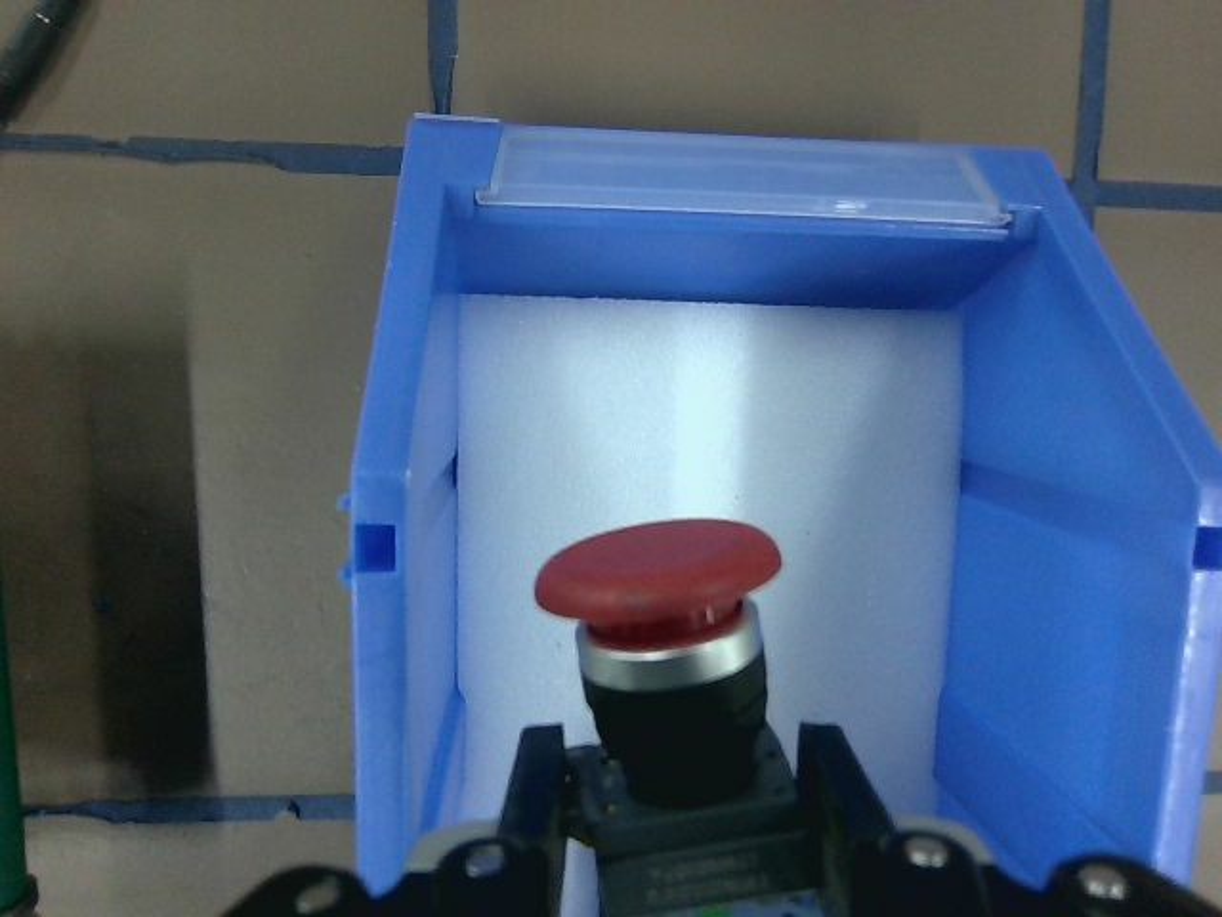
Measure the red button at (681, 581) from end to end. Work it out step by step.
Physical span ≈ 4.1 cm
Endpoints: (537, 597), (776, 572)
Apparent span = sqrt((776 - 537)^2 + (597 - 572)^2) = 240 px
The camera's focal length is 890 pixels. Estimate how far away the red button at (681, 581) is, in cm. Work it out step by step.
Distance = focal length * physical span / apparent span = 890 * 4.1 / 240 = 15.2 cm
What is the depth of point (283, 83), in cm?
30.2
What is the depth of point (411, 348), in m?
0.21
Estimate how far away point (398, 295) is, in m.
0.22
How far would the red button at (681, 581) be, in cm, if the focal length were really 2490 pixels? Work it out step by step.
Distance = focal length * physical span / apparent span = 2490 * 4.1 / 240 = 42.5 cm
